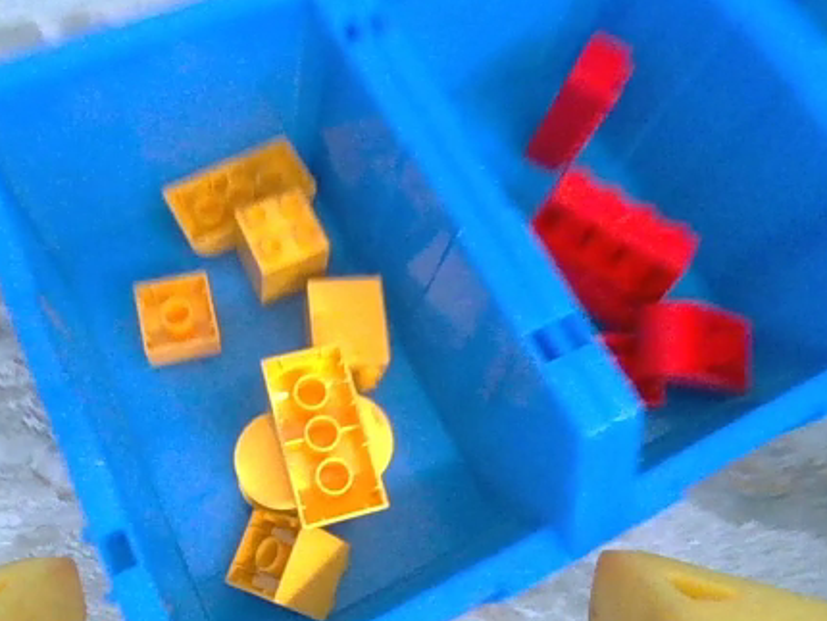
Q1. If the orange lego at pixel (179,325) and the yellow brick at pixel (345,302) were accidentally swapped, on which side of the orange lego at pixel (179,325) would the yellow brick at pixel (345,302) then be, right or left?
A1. Left.

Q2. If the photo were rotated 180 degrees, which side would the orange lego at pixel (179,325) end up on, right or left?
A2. Right.

